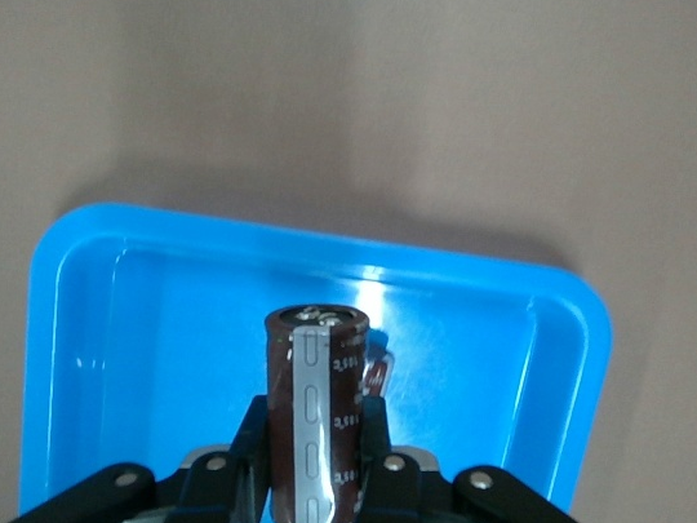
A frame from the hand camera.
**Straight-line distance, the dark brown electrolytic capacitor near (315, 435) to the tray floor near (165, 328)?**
144 mm

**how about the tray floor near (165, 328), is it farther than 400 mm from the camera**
no

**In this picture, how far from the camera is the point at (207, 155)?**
237 mm

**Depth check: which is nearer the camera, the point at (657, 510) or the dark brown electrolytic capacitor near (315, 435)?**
the dark brown electrolytic capacitor near (315, 435)

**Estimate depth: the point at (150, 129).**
234 mm

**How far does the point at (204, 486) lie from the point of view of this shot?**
109 mm

